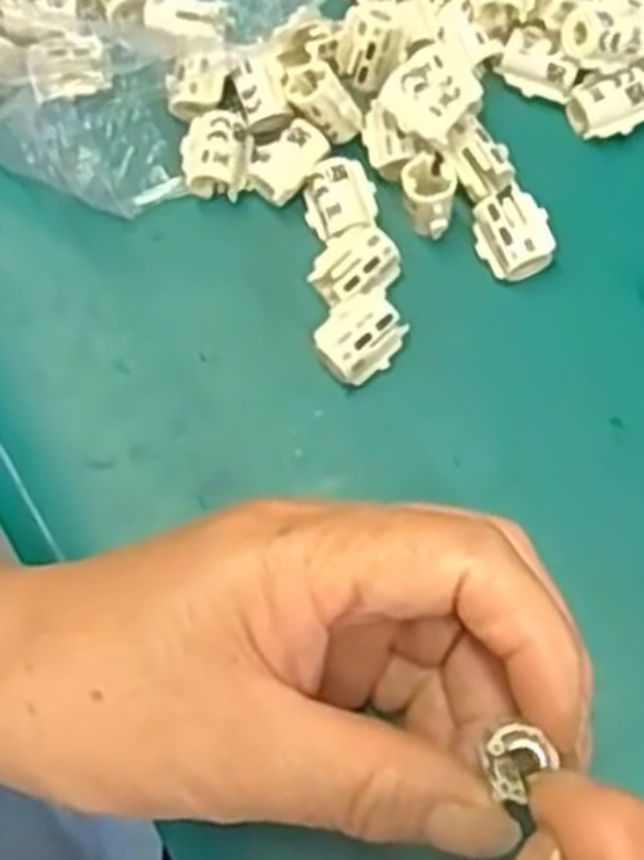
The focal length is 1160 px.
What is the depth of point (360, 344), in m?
0.299
